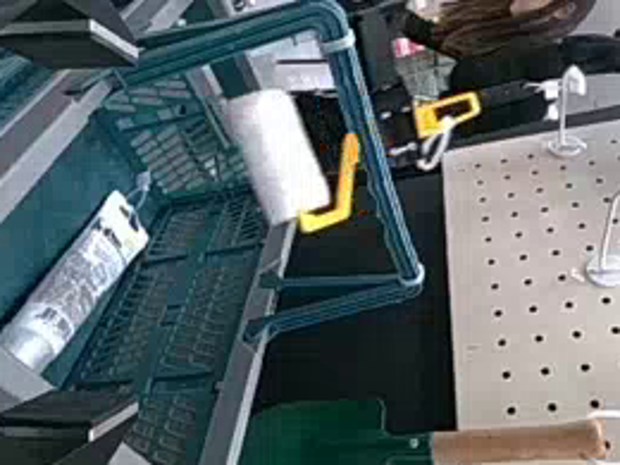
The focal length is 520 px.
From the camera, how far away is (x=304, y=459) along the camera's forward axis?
34.2 centimetres

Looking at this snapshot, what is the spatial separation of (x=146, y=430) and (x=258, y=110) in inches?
8.31

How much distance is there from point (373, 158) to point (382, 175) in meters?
0.01

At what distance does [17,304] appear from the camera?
1.245 feet

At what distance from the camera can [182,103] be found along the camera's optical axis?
484 mm

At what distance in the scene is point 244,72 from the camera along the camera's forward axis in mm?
431

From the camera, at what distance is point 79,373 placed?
0.41 m

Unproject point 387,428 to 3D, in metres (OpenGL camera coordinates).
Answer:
(0.063, -0.157, -0.412)

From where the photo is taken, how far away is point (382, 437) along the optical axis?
1.042ft

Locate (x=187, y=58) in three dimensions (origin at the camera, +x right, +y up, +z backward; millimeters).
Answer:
(-59, 86, -263)

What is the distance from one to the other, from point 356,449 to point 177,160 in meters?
0.33

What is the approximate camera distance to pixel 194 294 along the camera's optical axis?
0.42 metres

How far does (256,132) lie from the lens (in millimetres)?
314

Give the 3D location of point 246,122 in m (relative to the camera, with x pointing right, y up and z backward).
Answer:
(-0.037, 0.066, -0.316)

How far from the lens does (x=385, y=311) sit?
1.612ft
